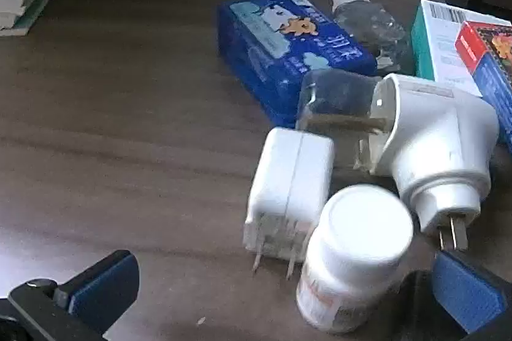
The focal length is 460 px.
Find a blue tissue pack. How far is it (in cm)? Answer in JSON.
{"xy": [290, 44], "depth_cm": 24.4}
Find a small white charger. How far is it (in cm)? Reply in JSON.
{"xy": [290, 188], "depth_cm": 17.0}
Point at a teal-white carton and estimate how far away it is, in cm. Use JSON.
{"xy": [443, 41], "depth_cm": 26.8}
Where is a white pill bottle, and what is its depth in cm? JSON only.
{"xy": [354, 259], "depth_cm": 13.5}
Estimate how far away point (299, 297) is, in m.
0.176
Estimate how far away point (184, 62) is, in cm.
28.1
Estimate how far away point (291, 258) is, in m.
0.189
